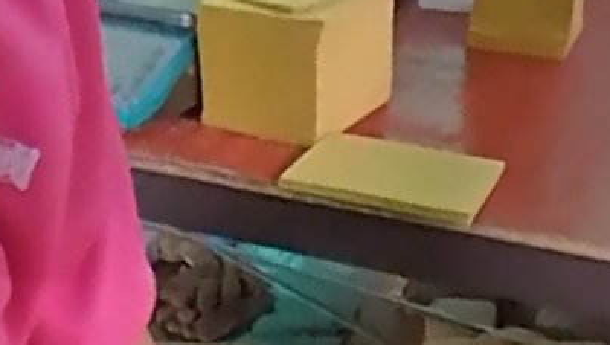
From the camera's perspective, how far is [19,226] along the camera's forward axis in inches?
10.63

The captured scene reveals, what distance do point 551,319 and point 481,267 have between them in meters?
0.58

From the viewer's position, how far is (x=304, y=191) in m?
0.82

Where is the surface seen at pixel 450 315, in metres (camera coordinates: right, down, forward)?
(0.205, 0.201, 1.425)

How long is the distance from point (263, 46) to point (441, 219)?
9.12 inches

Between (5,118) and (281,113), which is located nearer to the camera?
(5,118)

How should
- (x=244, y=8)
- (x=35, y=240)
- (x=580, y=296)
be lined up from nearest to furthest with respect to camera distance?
1. (x=35, y=240)
2. (x=580, y=296)
3. (x=244, y=8)

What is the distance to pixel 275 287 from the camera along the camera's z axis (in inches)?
62.14

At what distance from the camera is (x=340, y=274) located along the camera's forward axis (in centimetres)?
151.7

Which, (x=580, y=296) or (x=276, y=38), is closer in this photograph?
(x=580, y=296)

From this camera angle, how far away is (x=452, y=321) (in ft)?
4.50

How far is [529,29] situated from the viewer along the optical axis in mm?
1113

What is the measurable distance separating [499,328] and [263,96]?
1.899 feet

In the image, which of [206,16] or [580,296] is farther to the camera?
[206,16]

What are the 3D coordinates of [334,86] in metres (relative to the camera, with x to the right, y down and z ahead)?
(0.026, -0.076, 0.892)

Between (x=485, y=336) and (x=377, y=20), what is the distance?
1.686 feet

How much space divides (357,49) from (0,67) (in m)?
0.71

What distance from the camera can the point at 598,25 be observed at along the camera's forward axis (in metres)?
1.17

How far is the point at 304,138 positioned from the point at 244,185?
3.26 inches

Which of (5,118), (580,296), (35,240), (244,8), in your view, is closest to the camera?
(5,118)

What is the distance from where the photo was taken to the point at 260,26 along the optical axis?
0.88 metres

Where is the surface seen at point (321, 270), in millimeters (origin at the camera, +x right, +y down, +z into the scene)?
(24, 149, 1533)

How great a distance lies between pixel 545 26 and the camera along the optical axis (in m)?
1.11
